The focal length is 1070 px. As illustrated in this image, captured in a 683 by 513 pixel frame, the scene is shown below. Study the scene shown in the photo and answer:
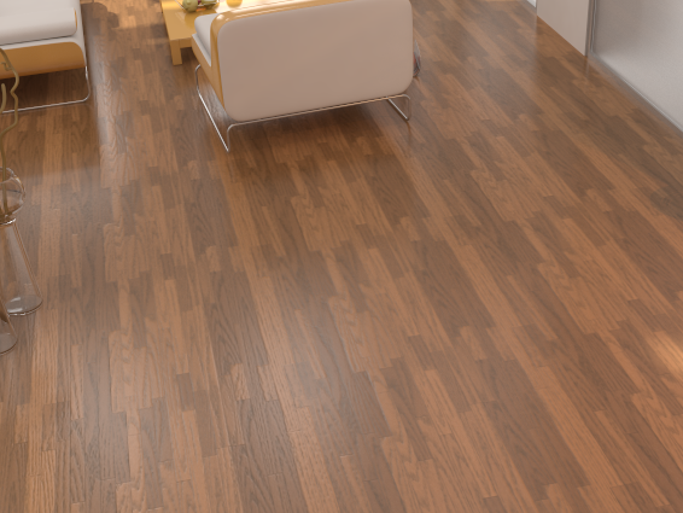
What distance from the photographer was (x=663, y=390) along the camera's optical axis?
3401 mm

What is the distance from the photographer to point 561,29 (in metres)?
6.04

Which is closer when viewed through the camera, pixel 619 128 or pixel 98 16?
pixel 619 128

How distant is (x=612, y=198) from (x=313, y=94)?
142cm

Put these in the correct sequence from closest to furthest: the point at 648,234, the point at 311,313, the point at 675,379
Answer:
the point at 675,379 → the point at 311,313 → the point at 648,234

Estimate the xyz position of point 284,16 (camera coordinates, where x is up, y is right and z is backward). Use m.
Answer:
(1.06, -0.25, -4.69)

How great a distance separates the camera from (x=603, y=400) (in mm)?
3374

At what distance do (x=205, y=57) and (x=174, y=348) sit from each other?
190 cm

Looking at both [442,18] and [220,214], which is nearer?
[220,214]

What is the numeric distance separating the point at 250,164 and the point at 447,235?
3.59ft

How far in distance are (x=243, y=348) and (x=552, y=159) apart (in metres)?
1.83

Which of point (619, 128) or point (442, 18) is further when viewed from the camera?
point (442, 18)

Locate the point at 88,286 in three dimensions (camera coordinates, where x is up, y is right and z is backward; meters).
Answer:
(-0.12, -0.97, -4.07)

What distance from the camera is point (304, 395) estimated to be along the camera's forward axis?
3.46 m

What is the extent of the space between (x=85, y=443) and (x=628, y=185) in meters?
2.51

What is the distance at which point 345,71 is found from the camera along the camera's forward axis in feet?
16.1

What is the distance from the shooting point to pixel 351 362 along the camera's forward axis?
141 inches

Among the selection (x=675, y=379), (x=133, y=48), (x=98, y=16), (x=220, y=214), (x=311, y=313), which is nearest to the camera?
(x=675, y=379)

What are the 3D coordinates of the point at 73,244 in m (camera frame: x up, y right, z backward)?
(0.05, -1.10, -4.35)

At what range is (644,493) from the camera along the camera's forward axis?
3.03 m

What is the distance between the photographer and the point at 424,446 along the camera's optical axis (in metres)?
3.23

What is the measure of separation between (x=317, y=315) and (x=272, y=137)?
153 cm

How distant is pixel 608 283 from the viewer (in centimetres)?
393
